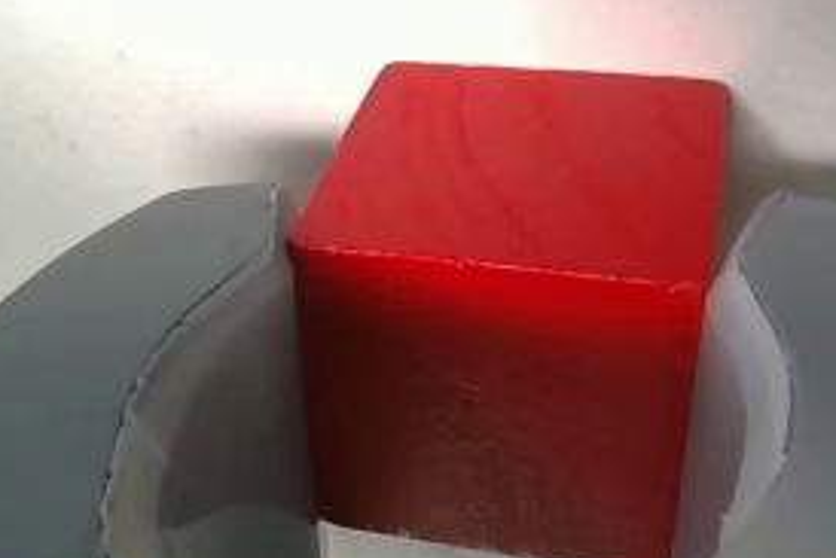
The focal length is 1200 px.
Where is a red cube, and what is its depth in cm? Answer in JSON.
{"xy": [501, 245], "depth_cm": 11.0}
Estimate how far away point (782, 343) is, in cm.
8.5
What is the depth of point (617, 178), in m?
0.12
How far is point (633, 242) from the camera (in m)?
0.11
